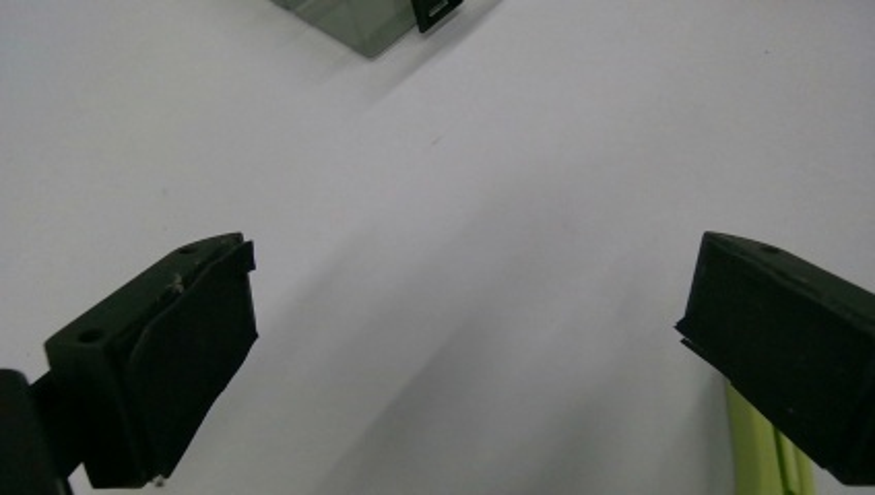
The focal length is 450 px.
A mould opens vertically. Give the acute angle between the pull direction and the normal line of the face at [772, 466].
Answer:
12 degrees.
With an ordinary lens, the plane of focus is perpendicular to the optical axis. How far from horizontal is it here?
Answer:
29 degrees.
